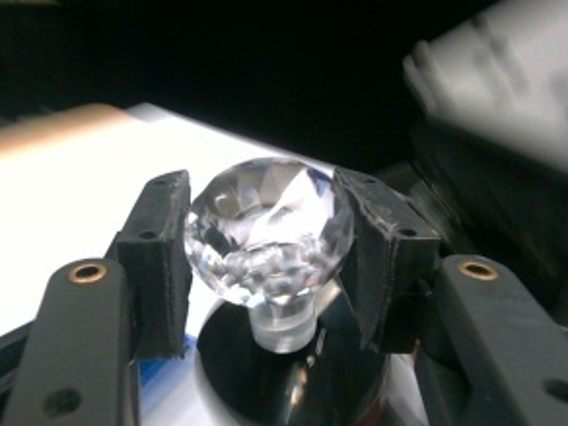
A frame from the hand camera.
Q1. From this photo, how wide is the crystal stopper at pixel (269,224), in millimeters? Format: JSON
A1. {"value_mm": 32}

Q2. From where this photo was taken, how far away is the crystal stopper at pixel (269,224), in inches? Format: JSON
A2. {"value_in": 3.5}

